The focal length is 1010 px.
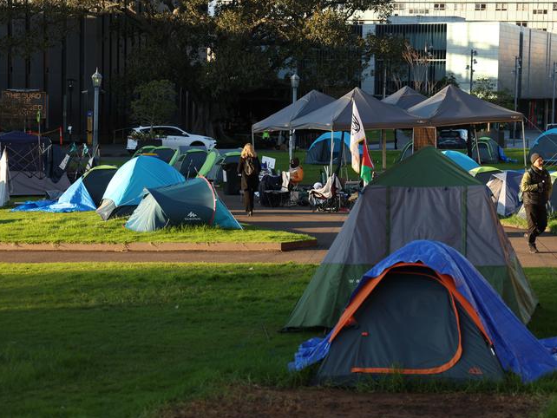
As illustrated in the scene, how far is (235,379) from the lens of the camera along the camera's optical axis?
8.71 metres

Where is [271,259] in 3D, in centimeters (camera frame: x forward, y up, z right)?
(1753, -88, -13)

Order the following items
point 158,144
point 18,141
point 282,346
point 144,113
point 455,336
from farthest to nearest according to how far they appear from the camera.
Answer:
point 144,113, point 158,144, point 18,141, point 282,346, point 455,336

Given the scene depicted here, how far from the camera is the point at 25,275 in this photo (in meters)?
15.7

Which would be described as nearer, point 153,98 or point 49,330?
point 49,330

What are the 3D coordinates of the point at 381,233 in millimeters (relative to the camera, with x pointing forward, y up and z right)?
(11468, -282, 1171)

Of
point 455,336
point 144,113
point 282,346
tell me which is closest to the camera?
point 455,336

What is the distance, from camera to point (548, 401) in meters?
7.99

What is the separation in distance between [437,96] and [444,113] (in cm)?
149

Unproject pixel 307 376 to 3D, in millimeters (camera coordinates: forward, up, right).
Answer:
(8804, -1468, 254)

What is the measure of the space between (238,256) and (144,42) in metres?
56.2

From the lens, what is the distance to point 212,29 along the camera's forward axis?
59.4 metres

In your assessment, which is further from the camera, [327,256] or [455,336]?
[327,256]

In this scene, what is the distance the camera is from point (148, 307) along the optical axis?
1281cm

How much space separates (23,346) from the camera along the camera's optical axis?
10487 millimetres

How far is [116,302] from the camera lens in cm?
1318

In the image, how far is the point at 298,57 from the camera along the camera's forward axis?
60.7 meters

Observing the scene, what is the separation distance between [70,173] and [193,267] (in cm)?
1810

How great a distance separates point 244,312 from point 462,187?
3.07 meters

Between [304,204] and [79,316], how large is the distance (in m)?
16.0

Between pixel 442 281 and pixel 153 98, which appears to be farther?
pixel 153 98

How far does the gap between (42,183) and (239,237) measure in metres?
13.6

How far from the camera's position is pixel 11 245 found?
19692 mm
